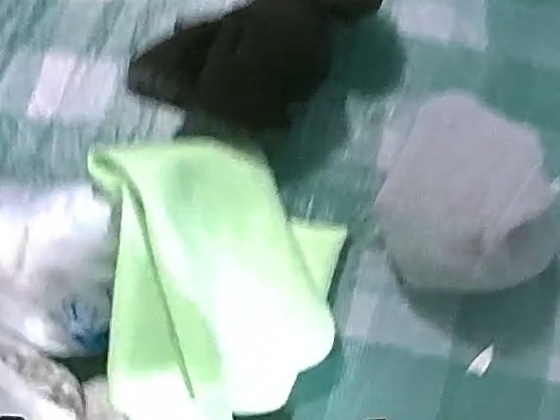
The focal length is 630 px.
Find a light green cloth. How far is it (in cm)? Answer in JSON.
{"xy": [218, 312], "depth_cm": 17.5}
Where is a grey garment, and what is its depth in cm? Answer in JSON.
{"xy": [470, 212], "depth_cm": 15.9}
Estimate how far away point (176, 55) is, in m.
0.192
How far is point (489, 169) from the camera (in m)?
0.162
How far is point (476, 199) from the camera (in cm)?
15.9
